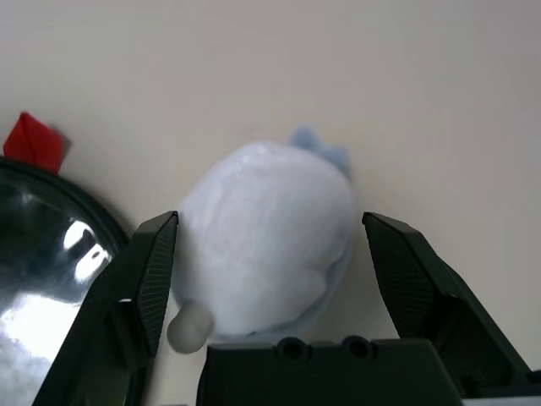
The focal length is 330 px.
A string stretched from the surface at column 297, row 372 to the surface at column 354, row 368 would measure 1.0 centimetres.
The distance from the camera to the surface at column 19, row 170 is 16.2 centimetres.
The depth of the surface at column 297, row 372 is 6.0 centimetres.
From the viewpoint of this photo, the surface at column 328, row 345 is 6.5 centimetres away.
